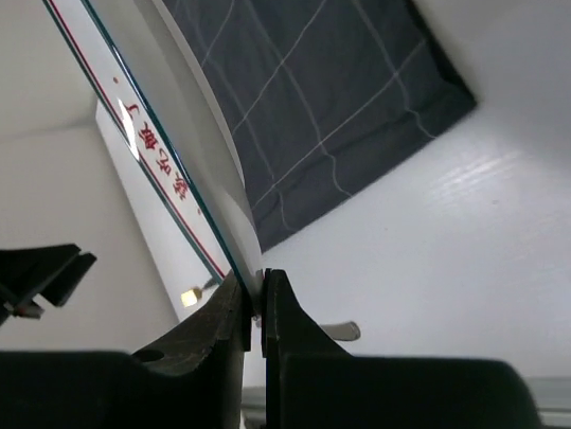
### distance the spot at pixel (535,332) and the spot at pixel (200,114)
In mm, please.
The spot at pixel (200,114) lies at a distance from the spot at pixel (535,332) of about 273mm.

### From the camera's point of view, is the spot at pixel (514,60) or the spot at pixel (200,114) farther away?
Depth comparison of the spot at pixel (200,114) and the spot at pixel (514,60): the farther is the spot at pixel (514,60).

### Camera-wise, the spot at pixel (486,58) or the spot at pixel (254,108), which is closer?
In the comparison between the spot at pixel (486,58) and the spot at pixel (254,108), the closer to the camera is the spot at pixel (486,58).

